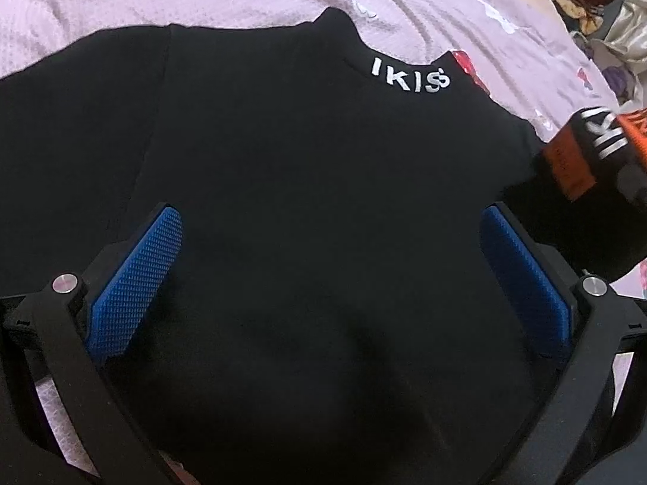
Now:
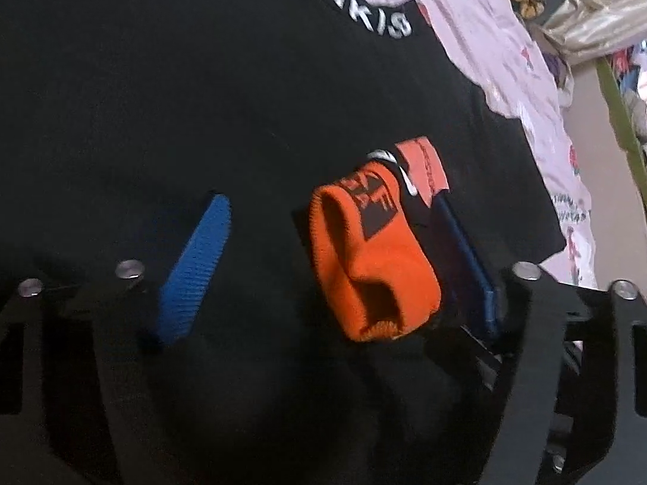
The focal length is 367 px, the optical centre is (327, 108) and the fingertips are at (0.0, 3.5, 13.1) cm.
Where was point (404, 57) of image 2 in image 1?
[444, 109]
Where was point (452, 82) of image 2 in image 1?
[498, 123]
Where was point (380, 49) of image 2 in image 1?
[419, 107]
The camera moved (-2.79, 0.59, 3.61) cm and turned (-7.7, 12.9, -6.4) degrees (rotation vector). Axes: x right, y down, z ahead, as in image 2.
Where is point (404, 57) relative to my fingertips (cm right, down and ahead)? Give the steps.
Same point in image 1: (444, 109)
Lens distortion: small
Without the rotation = (444, 109) rotated by (7.7, -12.9, 6.4) degrees = (360, 68)
Parallax in x = 360 - 404 = -44 px
Pixels from centre = 360 - 327 = 33 px
Depth = (focal length · move right - pixels from centre · move ahead) / parallax = (367 · (-2.79) - 33 · 3.61) / (-44) = (-1023.93 - 119.13) / (-44) = -1143.06 / (-44) = 26.0 cm
Right of the camera = (x - centre x) · depth / focal length = (404 - 327) · 26.0 / 367 = 5.5 cm
Down from the camera = (y - centre y) · depth / focal length = (57 - 108) · 26.0 / 367 = -3.6 cm
Offset = (right, down, depth) - fingertips = (5.5, -3.6, 26.0) - (0.0, 3.5, 13.1) = (5.5, -7.1, 12.9) cm
Would the fingertips close on that exact spot? no
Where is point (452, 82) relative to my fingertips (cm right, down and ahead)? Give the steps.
Same point in image 1: (498, 123)
Lens distortion: too large to triangulate
Depth ≈ 31.2 cm
Right of the camera ≈ 11.0 cm
Down from the camera ≈ -2.2 cm
Offset = (right, down, depth) - fingertips = (11.0, -2.2, 31.2) - (0.0, 3.5, 13.1) = (11.0, -5.7, 18.1) cm
Would the fingertips close on that exact spot? no
